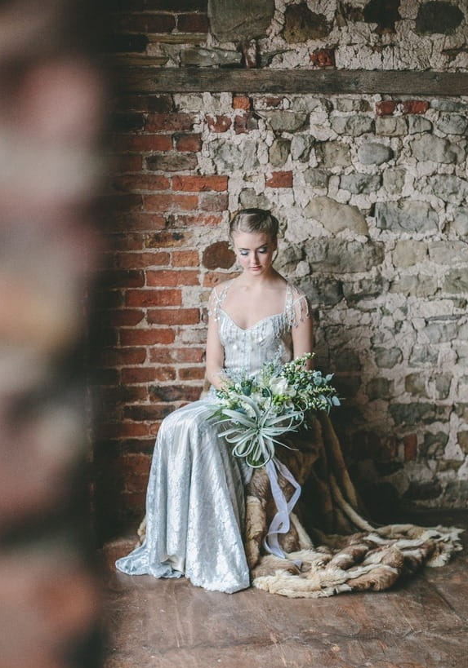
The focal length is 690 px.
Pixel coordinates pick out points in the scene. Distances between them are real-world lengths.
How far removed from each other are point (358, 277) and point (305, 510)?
1170 millimetres

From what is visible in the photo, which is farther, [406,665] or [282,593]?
[282,593]

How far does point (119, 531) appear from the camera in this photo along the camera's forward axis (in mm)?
3338

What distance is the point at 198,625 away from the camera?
2415 millimetres

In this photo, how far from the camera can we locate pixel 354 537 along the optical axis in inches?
118

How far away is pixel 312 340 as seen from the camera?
318cm

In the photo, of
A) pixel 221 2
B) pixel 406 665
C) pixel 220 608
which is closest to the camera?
pixel 406 665

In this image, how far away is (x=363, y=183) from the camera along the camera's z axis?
340 cm

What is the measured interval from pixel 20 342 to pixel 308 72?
335 cm

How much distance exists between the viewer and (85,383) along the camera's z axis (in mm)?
216

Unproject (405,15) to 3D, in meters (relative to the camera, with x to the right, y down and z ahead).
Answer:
(0.82, -1.53, 3.29)

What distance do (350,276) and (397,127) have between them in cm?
76

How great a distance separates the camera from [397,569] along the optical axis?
2.70 metres

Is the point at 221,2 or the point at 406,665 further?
the point at 221,2

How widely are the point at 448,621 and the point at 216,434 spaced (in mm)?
1116

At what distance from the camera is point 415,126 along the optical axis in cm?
337

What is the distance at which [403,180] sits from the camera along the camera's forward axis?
11.2 ft

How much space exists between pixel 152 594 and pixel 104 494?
0.83m

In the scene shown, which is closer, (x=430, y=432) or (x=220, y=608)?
(x=220, y=608)

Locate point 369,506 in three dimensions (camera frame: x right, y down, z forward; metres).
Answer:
(0.70, 0.89, 3.54)

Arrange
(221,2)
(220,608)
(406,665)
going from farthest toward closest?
(221,2)
(220,608)
(406,665)

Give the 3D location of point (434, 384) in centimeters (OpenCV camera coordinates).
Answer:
(102, 26, 353)

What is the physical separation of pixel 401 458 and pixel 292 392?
1.00m
